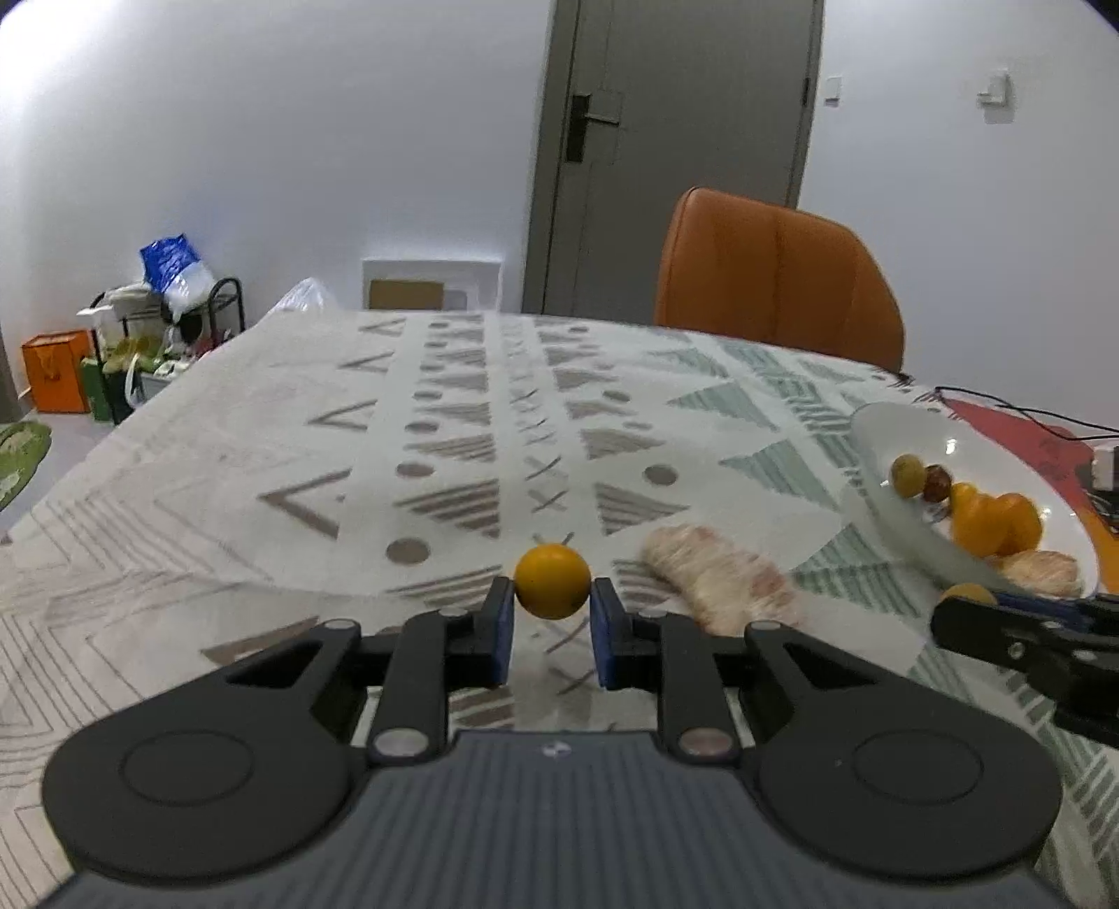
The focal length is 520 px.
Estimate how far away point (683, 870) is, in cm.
3.9
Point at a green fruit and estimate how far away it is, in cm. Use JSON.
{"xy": [907, 471], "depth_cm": 27.0}
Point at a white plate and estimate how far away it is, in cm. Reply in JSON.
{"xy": [883, 431], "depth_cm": 30.2}
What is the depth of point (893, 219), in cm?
102.9
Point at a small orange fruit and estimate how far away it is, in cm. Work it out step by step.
Pixel: (553, 575)
Edges: (531, 612), (573, 549)
Span in the image = sqrt((573 - 531)**2 + (612 - 549)**2) = 76 px
Actual span ~ 2.3 cm
Distance = focal length * actual span / span in the image = 520 * 2.3 / 76 = 15.7 cm
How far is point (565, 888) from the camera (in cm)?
3.7
